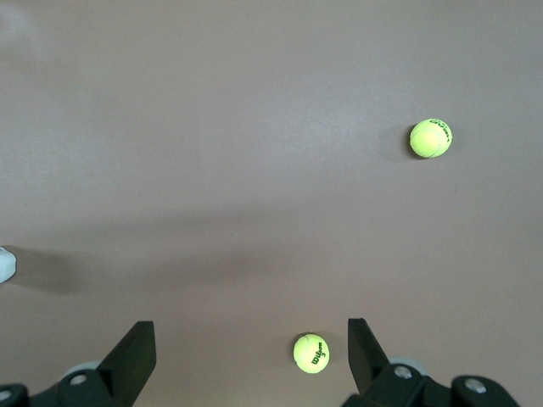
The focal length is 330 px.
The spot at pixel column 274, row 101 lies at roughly 60 cm from the camera.
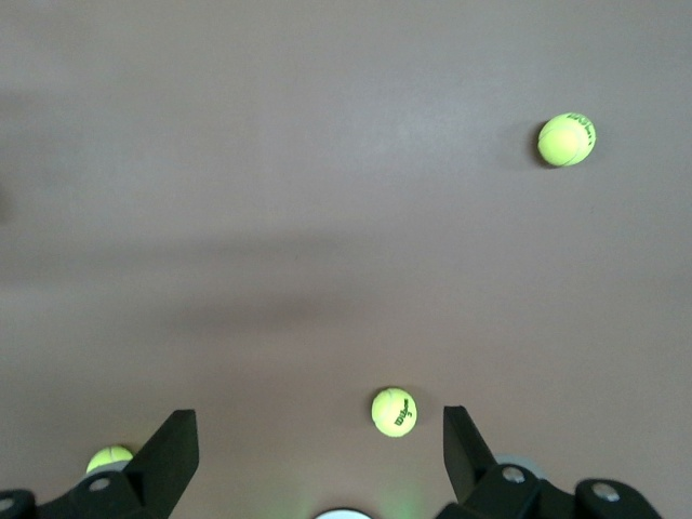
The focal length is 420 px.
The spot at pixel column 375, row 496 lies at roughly 70 cm from the camera.
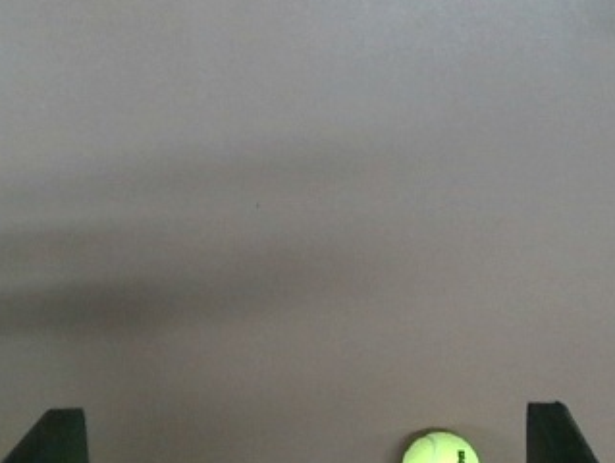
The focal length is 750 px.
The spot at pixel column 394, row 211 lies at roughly 63 cm from the camera.
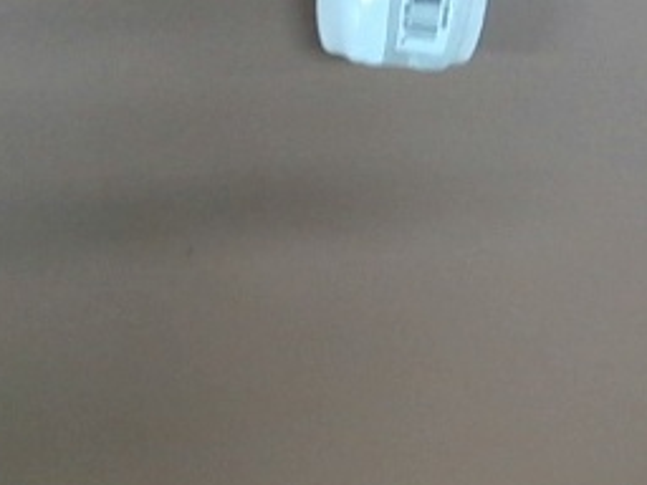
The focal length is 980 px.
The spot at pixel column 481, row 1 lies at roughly 41 cm from the camera.
